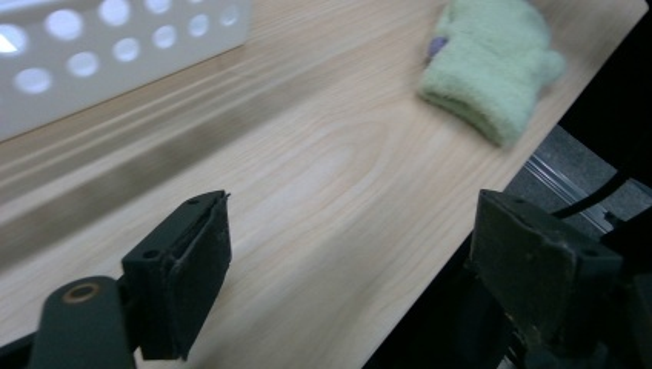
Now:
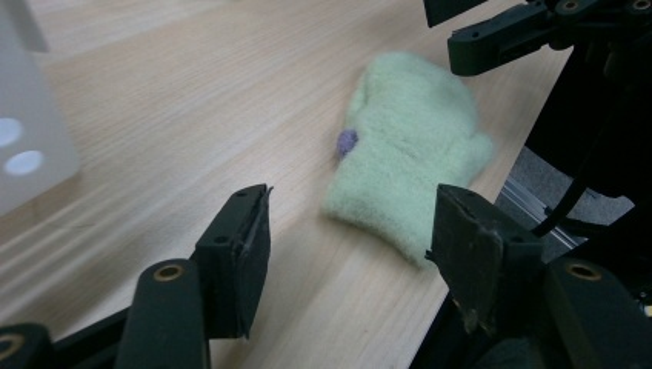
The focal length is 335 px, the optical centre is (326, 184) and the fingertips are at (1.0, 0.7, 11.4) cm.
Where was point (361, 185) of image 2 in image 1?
[454, 68]
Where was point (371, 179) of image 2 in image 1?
[461, 65]
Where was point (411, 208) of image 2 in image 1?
[493, 87]
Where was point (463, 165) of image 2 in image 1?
[538, 66]
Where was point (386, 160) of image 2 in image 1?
[473, 53]
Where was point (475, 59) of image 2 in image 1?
out of view
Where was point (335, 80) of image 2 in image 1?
[423, 11]
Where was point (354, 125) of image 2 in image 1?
[443, 33]
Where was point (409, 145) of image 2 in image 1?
[493, 44]
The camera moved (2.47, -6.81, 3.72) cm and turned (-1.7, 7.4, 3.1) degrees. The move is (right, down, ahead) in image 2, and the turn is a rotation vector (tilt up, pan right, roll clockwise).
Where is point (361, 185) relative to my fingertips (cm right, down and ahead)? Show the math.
Same point in image 1: (454, 68)
Lens distortion: small
With the camera's turn undone = (454, 68) rotated by (1.7, -7.4, -3.1) degrees = (401, 56)
Disparity in y = 56 - 185 = -129 px
Pixels from centre = 56 - 184 = -128 px
Depth = (focal length · move down - pixels from centre · move ahead) / disparity = (335 · (-6.81) - (-128) · 3.72) / (-129) = (-2281.35 - (-476.16)) / (-129) = -1805.19 / (-129) = 14.0 cm
Right of the camera = (x - centre x) · depth / focal length = (361 - 326) · 14.0 / 335 = 1.5 cm
Down from the camera = (y - centre y) · depth / focal length = (185 - 184) · 14.0 / 335 = 0.0 cm
From the fingertips = (right, down, depth) - fingertips = (1.5, 0.0, 14.0) - (1.0, 0.7, 11.4) = (0.5, -0.7, 2.6) cm
Between the fingers? no
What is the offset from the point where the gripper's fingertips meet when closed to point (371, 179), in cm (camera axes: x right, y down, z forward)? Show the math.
Same point in image 1: (461, 65)
Lens distortion: small
With the camera's turn undone = (461, 65) rotated by (1.7, -7.4, -3.1) degrees = (408, 53)
Disparity in y = 53 - 179 = -126 px
Pixels from centre = 53 - 184 = -131 px
Depth = (focal length · move down - pixels from centre · move ahead) / disparity = (335 · (-6.81) - (-131) · 3.72) / (-126) = (-2281.35 - (-487.32)) / (-126) = -1794.03 / (-126) = 14.2 cm
Right of the camera = (x - centre x) · depth / focal length = (371 - 326) · 14.2 / 335 = 1.9 cm
Down from the camera = (y - centre y) · depth / focal length = (179 - 184) · 14.2 / 335 = -0.2 cm
From the fingertips = (right, down, depth) - fingertips = (1.9, -0.2, 14.2) - (1.0, 0.7, 11.4) = (0.9, -0.9, 2.8) cm
Between the fingers? no
